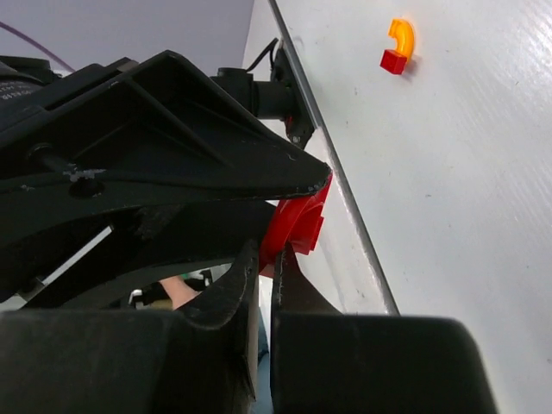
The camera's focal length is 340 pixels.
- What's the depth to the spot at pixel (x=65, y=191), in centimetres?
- 9.6 cm
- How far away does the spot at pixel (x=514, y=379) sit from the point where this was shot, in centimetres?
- 24.1 cm
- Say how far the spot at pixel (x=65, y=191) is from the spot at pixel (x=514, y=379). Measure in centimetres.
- 30.0 cm
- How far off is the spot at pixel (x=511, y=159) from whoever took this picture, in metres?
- 0.228 m
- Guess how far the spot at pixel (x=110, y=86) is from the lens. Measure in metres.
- 0.113 m
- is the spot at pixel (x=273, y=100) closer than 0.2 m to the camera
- no
